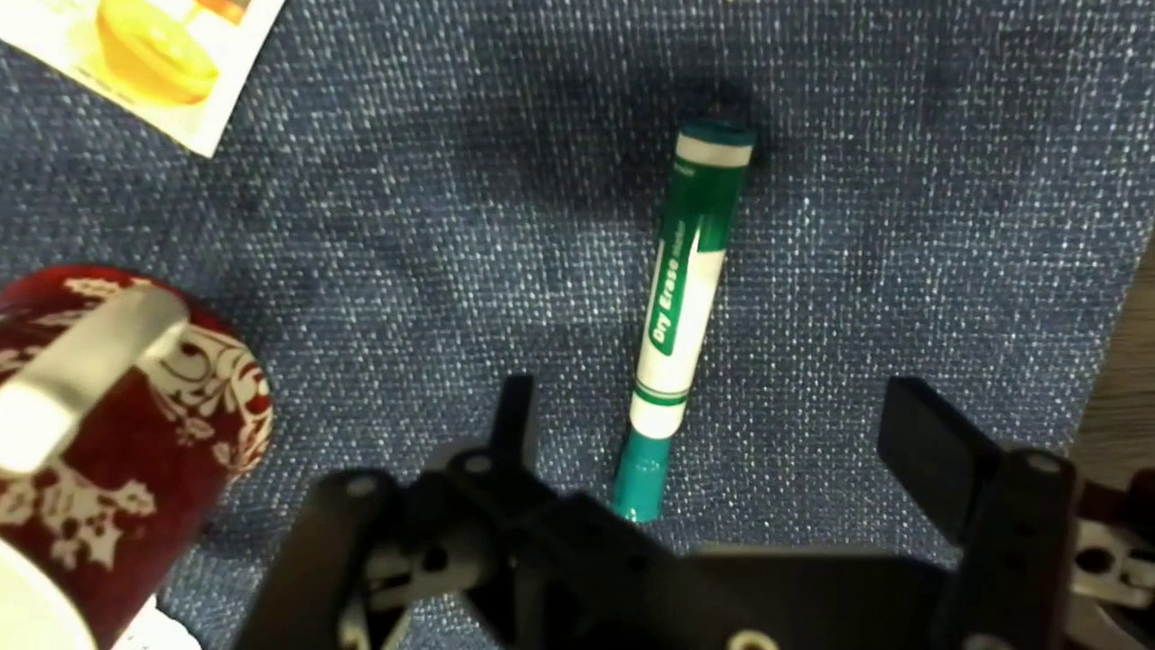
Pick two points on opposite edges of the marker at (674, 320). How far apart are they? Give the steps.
True span ≈ 1.8 cm
Endpoints: (646, 313), (706, 328)
Span in pixels = sqrt((706 - 646)^2 + (328 - 313)^2) = 62 px
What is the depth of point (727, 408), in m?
0.227
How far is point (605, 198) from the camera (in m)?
0.190
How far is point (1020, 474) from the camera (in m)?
0.112
